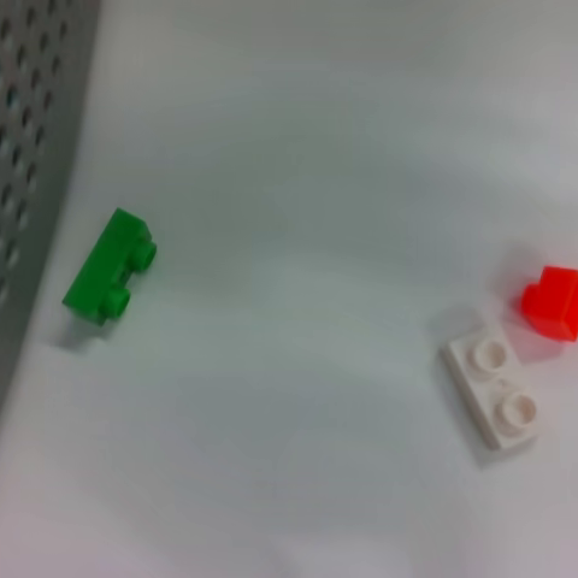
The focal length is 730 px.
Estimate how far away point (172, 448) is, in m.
0.208
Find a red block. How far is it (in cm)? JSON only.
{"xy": [555, 301], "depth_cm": 20.0}
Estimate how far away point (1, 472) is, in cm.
20.9
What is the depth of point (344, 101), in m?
0.232
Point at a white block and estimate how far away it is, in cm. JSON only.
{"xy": [483, 361], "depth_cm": 20.1}
